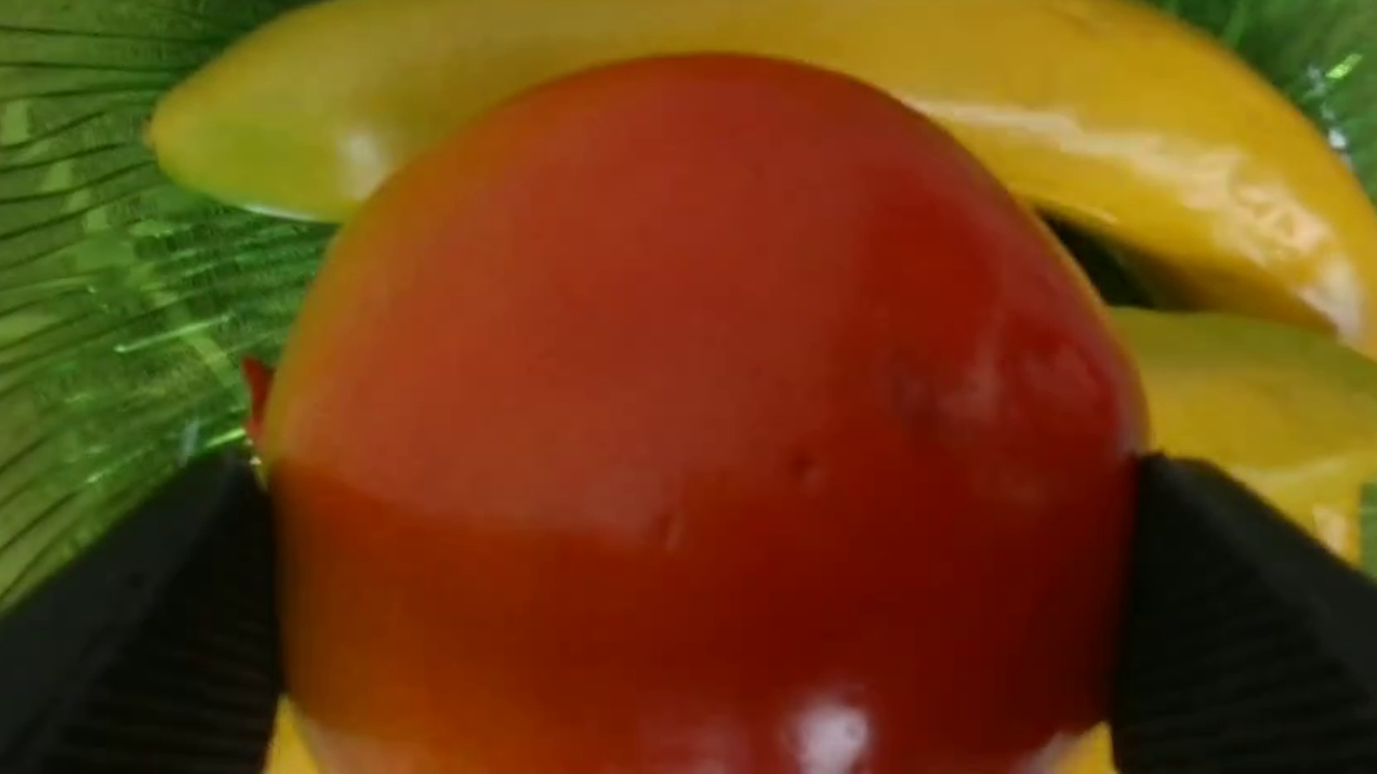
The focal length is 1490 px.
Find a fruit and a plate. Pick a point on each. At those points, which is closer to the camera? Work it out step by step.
Fruit: pixel (703, 410), depth ≈ 9.5 cm
Plate: pixel (19, 242), depth ≈ 19.3 cm
Depths: 9.5 < 19.3
Closer: fruit
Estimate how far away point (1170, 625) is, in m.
0.106
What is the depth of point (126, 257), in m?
0.199
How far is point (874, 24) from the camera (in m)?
0.194
